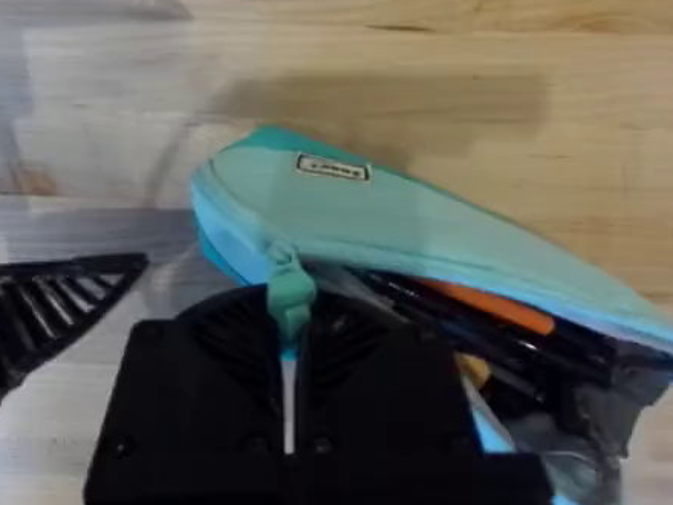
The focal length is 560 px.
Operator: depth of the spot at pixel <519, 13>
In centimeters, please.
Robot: roughly 28.8cm
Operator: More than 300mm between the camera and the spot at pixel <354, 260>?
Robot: nope
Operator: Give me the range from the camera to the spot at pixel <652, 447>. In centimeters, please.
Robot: roughly 33.2cm
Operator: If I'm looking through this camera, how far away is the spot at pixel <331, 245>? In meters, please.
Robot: roughly 0.193m
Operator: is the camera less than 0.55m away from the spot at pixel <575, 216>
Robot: yep
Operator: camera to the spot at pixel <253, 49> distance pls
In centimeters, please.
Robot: roughly 27.9cm
